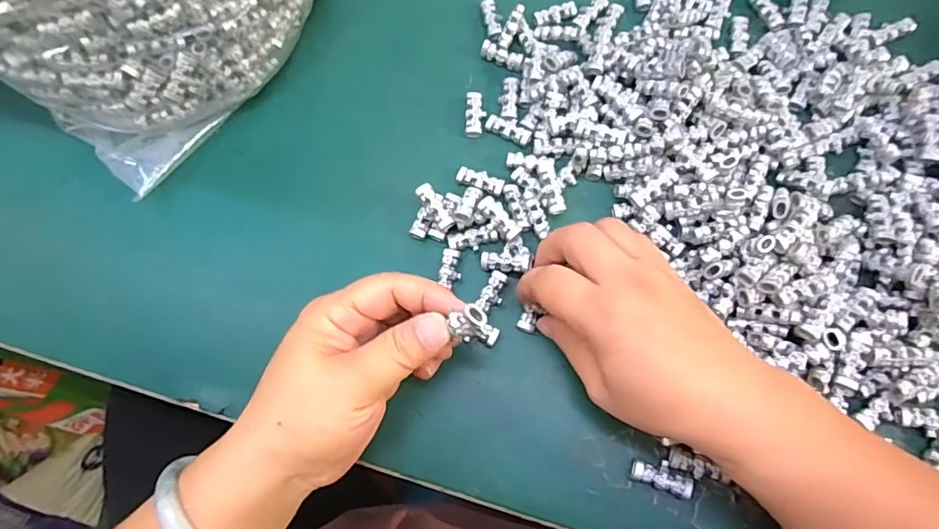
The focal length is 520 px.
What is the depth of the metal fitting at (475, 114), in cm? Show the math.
Opposite edges: (476, 92), (475, 137)
True span ≈ 3.0 cm
Span in the image = √((476 - 475)² + (137 - 92)²) = 45 px
Distance from the camera = focal length × true span / span in the image = 520 × 3.0 / 45 = 34.7 cm
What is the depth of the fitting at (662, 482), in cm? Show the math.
Opposite edges: (631, 466), (693, 490)
True span ≈ 3.5 cm
Span in the image = √((693 - 631)² + (490 - 466)²) = 66 px
Distance from the camera = focal length × true span / span in the image = 520 × 3.5 / 66 = 27.6 cm
